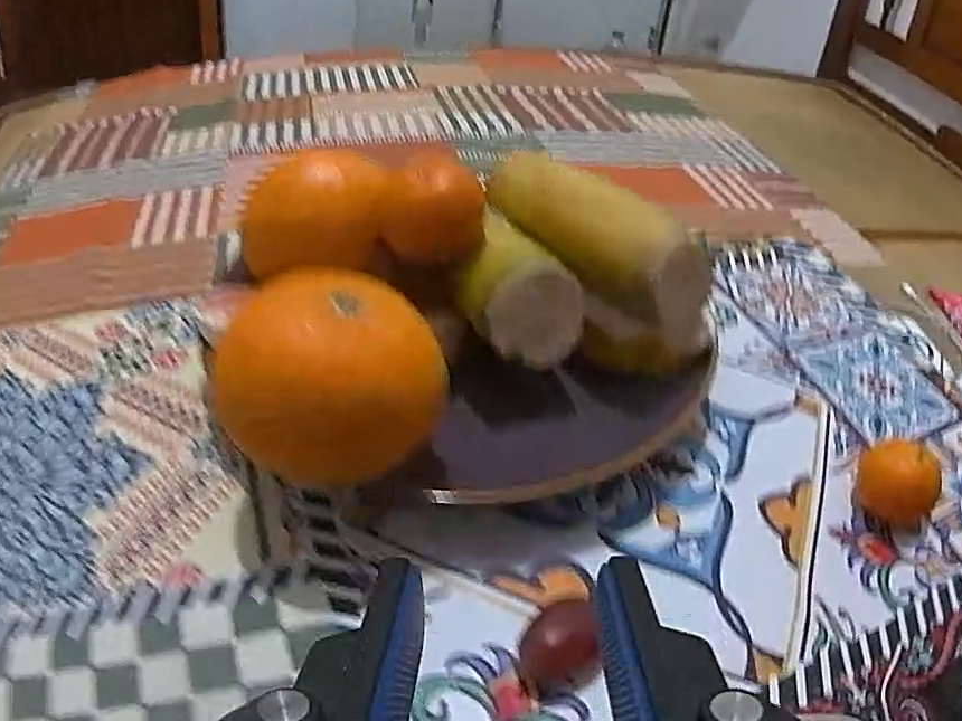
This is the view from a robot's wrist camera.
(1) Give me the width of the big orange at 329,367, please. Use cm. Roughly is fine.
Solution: Measured across, the big orange at 329,367 comes to 6 centimeters.
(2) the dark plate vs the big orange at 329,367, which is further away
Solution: Comparing how far the dark plate and the big orange at 329,367 are from the camera, the farther is the dark plate.
